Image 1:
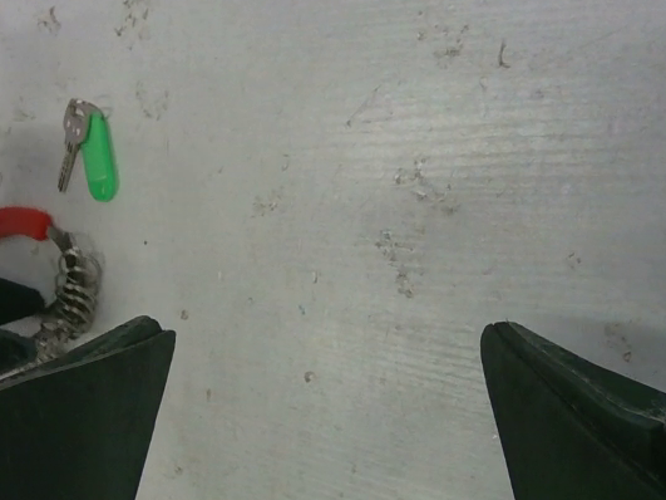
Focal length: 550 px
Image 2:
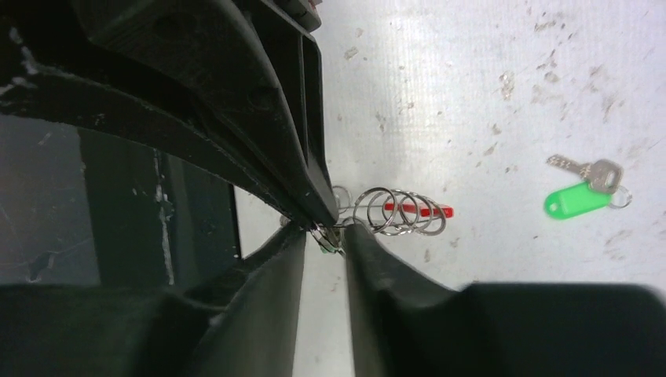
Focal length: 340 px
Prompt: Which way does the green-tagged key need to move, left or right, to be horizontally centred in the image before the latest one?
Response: right

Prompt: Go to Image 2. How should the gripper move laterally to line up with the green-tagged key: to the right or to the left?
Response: right

